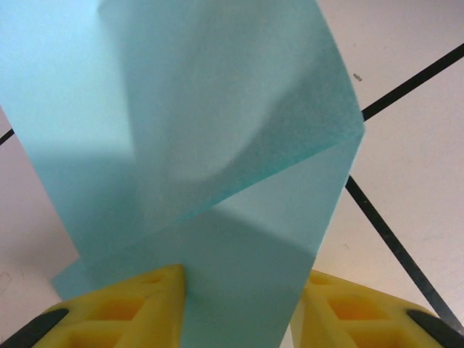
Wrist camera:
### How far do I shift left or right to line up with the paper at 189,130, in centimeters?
left 1.9 cm

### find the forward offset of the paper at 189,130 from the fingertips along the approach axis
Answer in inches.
about 1.8 in

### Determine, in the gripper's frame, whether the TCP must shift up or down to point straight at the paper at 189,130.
up

